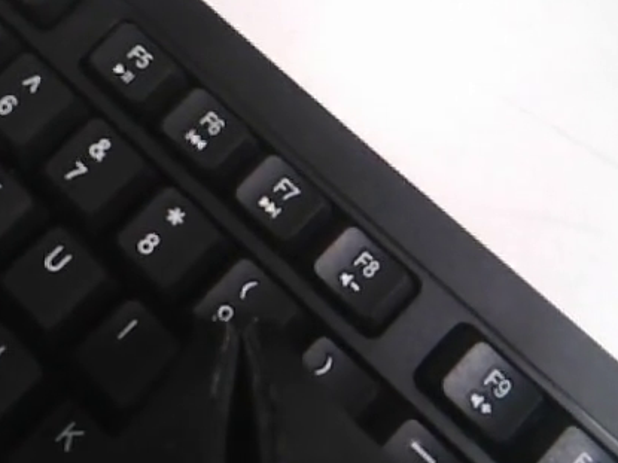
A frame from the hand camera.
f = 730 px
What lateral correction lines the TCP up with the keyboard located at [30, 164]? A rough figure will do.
Should be 38 millimetres left.
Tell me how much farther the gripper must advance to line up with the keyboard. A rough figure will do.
Approximately 30 millimetres.
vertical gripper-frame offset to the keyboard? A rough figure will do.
Approximately 34 millimetres up.
